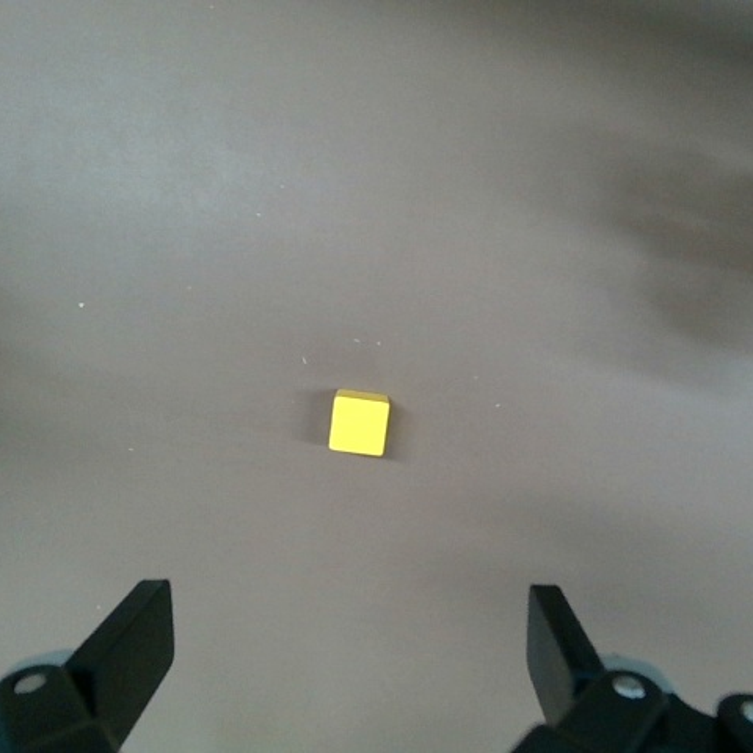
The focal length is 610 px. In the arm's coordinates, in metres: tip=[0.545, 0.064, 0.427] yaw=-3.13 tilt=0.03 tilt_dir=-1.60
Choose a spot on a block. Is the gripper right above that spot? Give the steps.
Block: at (358, 427)
Going straight down, the gripper lands at: (379, 406)
Offset right in the image ≈ -0.020 m
Offset up in the image ≈ -0.018 m
Image right, in the arm's axes = (cos(yaw), sin(yaw)) = (cos(-3.13), sin(-3.13)) = (-1.000, -0.012)
Image up, in the arm's axes = (-sin(yaw), cos(yaw)) = (0.012, -1.000)
Move = offset right · image right + offset up · image up = -0.020 · (-1.000, -0.012) + (-0.018) · (0.012, -1.000) = (0.020, 0.018) m
New position = tip + move = (0.545, 0.064) + (0.020, 0.018) = (0.565, 0.082) m
Length of the move = √(0.020² + 0.018²) = 0.027 m
Lined up (within 0.02 m)? 0.027 ≥ 0.02, so no
